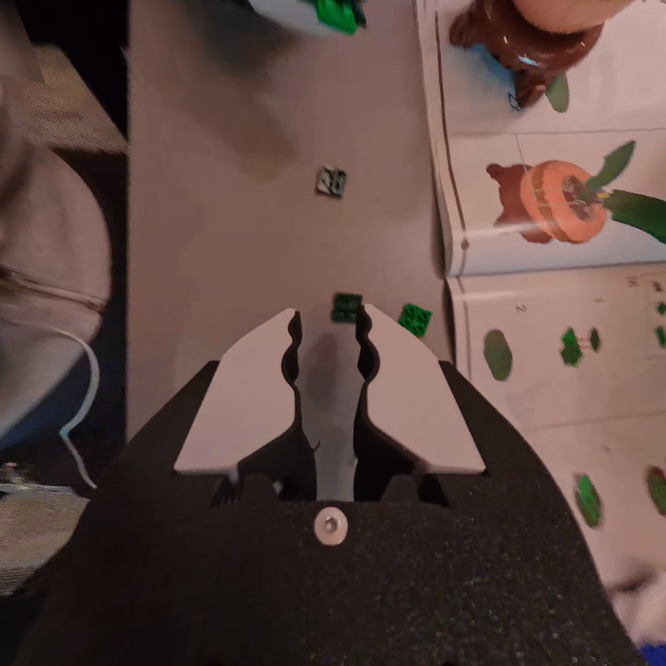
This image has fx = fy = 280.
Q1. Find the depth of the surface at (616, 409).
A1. Estimated at 0.175 m.

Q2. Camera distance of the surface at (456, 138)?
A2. Roughly 0.178 m from the viewpoint.

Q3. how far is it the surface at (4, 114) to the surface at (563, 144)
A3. ~0.332 m

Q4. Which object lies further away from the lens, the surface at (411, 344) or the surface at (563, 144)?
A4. My answer is the surface at (563, 144).

